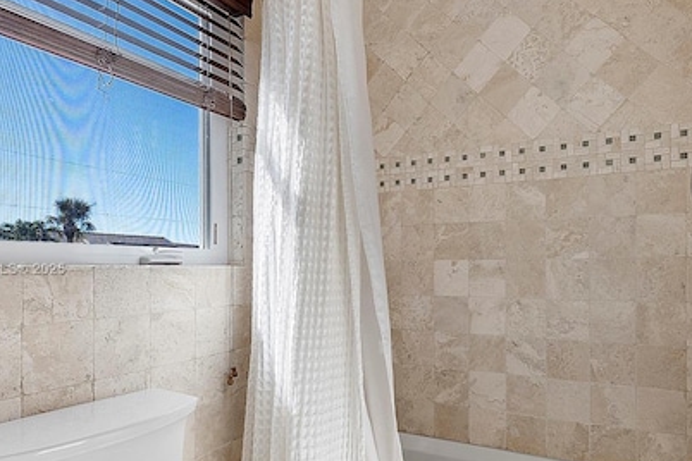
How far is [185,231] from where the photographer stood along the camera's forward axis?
173cm

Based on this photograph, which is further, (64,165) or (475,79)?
(475,79)

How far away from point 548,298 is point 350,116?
37.8 inches

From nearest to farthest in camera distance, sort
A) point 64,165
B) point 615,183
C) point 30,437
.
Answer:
point 30,437 → point 64,165 → point 615,183

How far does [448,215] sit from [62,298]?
133cm

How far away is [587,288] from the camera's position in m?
1.72

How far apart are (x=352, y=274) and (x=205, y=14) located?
1015 millimetres

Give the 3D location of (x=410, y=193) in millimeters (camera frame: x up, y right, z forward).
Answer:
(148, 273, 2138)

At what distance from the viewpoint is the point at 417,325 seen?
2077 millimetres

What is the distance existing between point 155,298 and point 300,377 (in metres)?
0.47

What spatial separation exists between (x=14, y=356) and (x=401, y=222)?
1.39 m

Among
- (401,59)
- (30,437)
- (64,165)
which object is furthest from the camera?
(401,59)

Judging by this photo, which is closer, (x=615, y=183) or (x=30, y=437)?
(x=30, y=437)

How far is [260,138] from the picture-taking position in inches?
66.0

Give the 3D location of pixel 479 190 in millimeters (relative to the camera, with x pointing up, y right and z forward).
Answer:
(152, 519, 1971)

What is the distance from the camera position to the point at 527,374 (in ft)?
5.94

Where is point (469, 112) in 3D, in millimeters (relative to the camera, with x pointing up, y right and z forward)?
(452, 483, 2011)

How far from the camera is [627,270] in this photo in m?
1.65

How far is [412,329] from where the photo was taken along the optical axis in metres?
2.09

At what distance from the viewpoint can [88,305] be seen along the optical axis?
134 centimetres

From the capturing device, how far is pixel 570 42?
5.86 ft

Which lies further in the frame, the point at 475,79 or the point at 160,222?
the point at 475,79

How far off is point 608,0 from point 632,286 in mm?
963
